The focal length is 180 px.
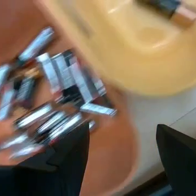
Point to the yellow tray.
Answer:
(161, 60)

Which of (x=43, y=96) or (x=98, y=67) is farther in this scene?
(x=43, y=96)

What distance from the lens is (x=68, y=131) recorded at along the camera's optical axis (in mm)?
176

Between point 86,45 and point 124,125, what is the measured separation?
0.100 m

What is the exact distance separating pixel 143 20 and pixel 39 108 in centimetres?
12.6

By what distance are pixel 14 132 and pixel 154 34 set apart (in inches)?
6.80

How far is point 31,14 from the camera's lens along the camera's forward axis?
0.486 feet

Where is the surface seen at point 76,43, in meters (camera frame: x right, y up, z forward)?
(-0.010, 0.027, 0.086)

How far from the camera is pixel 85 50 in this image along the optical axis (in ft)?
0.277

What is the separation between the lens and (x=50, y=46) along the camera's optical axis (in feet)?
0.546

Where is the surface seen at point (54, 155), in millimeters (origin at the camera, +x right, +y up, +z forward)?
(-16, -21, 66)

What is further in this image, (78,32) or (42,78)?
(42,78)

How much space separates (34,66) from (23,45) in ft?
0.071

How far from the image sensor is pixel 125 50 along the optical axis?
0.140 m

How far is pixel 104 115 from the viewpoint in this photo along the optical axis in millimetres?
169

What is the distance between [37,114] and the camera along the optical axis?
0.585ft

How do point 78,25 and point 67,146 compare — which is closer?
point 67,146

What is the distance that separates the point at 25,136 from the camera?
0.608 feet
